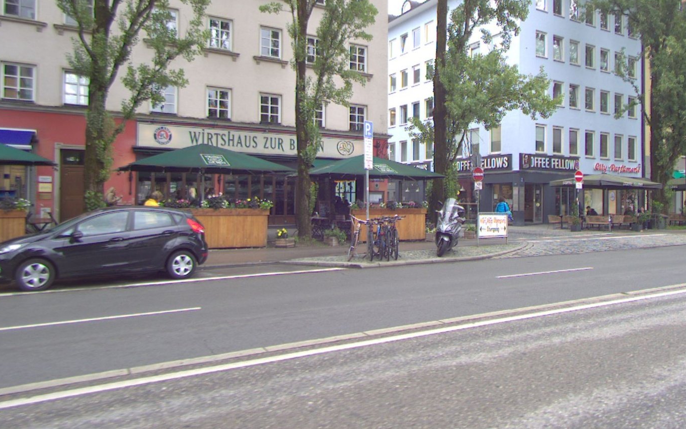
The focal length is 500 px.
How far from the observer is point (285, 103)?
23180 millimetres

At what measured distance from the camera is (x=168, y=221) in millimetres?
10203

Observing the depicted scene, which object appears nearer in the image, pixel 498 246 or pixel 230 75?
pixel 498 246

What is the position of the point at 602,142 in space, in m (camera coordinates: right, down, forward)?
(18.96, -5.02, 35.37)

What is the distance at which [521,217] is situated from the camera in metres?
32.8

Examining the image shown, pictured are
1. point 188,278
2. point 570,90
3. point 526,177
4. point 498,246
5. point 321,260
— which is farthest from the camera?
point 570,90

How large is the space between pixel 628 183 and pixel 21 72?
98.9 feet

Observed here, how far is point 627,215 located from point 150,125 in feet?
78.8

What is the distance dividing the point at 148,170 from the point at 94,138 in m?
6.61

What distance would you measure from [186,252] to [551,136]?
28544 mm

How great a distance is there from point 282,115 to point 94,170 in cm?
1049

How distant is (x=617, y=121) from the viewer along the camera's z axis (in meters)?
35.6

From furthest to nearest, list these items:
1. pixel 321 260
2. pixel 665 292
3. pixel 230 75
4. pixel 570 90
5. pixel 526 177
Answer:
pixel 570 90, pixel 526 177, pixel 230 75, pixel 321 260, pixel 665 292

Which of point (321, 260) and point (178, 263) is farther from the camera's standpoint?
point (321, 260)

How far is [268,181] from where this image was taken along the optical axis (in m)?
26.6

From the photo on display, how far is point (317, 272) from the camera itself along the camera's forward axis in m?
10.7

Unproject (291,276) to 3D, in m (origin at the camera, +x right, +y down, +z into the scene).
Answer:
(-1.03, 1.19, 10.14)

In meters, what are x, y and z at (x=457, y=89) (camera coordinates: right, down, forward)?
(4.68, -4.91, 19.89)

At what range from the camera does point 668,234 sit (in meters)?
20.0

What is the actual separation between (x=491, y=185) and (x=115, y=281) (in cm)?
2766

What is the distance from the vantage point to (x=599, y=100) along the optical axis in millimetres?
35638

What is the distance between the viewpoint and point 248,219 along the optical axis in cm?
1541

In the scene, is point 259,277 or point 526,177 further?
point 526,177
